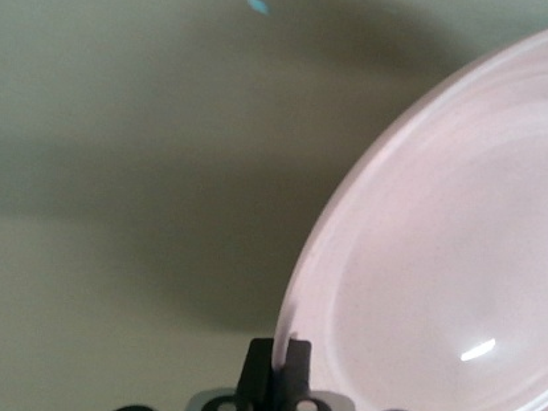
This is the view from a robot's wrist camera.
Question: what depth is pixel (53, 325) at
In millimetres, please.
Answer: About 308 mm.

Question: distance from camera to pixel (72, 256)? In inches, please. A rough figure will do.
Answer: About 11 in.

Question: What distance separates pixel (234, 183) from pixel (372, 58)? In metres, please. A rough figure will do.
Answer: About 0.10 m.

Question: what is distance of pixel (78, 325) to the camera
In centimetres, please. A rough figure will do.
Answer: About 31 cm.

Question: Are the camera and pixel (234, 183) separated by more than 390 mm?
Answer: No.

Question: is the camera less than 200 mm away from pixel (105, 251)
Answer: No.

